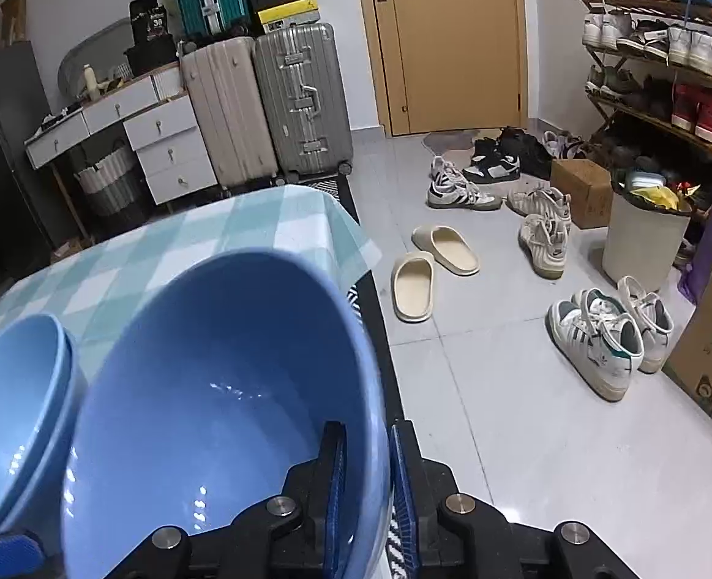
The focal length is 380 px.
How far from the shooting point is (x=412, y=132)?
2383mm

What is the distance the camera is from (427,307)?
1.011 meters

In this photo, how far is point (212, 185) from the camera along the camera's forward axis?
1.870 m

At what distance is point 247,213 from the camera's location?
517mm

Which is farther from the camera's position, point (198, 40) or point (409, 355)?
point (198, 40)

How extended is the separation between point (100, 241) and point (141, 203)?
14.70 inches

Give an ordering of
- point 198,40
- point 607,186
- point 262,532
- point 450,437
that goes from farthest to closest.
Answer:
point 198,40 → point 607,186 → point 450,437 → point 262,532

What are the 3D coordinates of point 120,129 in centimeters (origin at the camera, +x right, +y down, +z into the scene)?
(-143.1, -103.5, 182.7)

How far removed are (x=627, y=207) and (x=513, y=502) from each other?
2.744 ft

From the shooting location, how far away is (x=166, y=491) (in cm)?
17.5

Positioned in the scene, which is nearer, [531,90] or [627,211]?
[627,211]

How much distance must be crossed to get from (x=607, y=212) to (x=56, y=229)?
2.923 meters

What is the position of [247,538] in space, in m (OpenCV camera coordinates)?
(-0.022, 0.049, 0.060)

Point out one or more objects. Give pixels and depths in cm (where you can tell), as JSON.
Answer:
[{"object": "dark blue bowl", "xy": [201, 408], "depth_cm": 20.3}, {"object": "shoe rack", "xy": [667, 65]}]

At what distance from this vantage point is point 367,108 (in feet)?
7.413

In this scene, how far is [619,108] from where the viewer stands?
3.593 feet

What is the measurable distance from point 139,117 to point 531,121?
2469 mm

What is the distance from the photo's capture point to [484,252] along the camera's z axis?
1.203 meters
